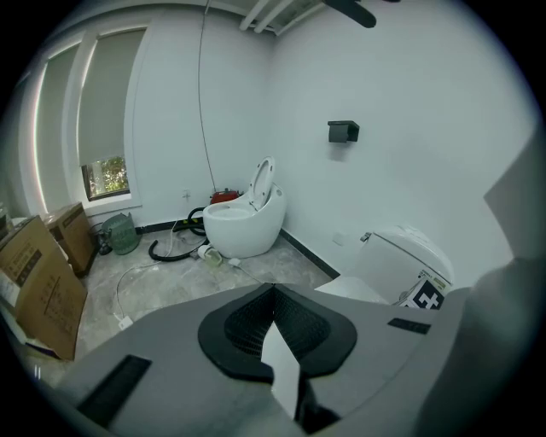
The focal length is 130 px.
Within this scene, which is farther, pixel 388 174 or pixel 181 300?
pixel 181 300

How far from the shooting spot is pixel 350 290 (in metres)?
0.363

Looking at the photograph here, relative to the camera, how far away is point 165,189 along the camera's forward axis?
1.188 metres

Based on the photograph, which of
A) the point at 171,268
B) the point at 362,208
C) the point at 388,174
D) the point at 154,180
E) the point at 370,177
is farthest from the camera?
the point at 154,180

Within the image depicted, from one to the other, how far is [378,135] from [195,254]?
157.9cm

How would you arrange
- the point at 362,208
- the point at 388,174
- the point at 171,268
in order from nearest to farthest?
1. the point at 388,174
2. the point at 362,208
3. the point at 171,268

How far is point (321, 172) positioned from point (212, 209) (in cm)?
93.2

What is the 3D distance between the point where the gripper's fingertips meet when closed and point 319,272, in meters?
1.097

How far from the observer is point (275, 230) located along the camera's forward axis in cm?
107.2

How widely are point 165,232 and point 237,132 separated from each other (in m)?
1.466

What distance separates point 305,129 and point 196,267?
1475mm

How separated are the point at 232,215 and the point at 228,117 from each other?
1.137 m

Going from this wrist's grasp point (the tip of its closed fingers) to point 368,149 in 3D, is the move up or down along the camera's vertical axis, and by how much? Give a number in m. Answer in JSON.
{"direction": "up", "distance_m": 0.461}

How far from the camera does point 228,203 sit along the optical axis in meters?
1.188

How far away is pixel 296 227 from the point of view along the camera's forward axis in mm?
1284

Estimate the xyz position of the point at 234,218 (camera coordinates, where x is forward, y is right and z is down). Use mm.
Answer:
(870, -263, 11)

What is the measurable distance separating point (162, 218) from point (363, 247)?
6.151 feet

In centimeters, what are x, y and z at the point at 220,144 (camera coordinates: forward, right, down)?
(130.6, -59.2, -83.5)

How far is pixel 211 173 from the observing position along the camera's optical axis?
1.398 metres

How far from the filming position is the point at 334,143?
31.03 inches

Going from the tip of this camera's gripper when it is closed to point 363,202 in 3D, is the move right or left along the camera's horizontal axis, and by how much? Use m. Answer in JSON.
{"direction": "right", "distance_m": 0.569}

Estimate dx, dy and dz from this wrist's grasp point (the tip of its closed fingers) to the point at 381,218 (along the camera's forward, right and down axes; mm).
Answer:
(519, 642, -49)

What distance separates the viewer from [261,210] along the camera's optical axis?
914 mm

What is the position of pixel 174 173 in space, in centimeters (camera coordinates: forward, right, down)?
(117.8, -107.4, -48.1)

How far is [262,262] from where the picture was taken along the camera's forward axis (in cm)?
108.9

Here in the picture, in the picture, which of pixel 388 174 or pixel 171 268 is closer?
pixel 388 174

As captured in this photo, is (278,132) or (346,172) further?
(278,132)
